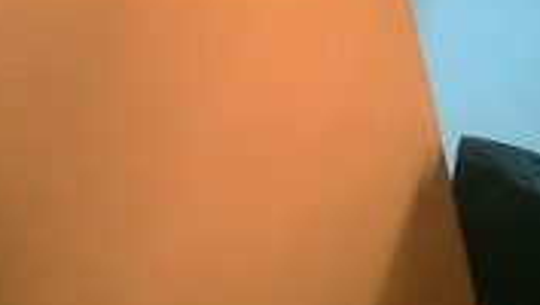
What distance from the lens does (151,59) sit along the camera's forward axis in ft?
0.295

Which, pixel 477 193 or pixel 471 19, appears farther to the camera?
pixel 471 19

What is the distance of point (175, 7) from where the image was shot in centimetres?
9.3

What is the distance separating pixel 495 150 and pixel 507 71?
8.3cm

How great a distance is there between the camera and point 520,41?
17.2 cm

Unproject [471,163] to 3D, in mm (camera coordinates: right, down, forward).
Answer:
(25, 1, 92)

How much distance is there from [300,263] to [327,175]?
1.2 centimetres

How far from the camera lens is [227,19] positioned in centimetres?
9.4

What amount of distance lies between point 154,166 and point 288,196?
1.8 centimetres

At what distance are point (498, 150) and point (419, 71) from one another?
0.049 feet

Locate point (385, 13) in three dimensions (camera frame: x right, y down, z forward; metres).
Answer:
(0.016, -0.020, 0.099)

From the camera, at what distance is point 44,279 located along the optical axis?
3.01 inches

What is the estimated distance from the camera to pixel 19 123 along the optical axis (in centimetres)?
8.3

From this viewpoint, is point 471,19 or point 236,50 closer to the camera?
point 236,50

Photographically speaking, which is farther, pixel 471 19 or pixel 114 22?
pixel 471 19

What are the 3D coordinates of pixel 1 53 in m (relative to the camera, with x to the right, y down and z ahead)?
(-0.037, -0.014, 0.086)

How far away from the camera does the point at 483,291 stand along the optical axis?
0.298 ft

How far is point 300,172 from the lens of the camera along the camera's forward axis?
88 mm

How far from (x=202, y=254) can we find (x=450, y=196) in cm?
3.3

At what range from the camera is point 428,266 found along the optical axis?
0.286 feet
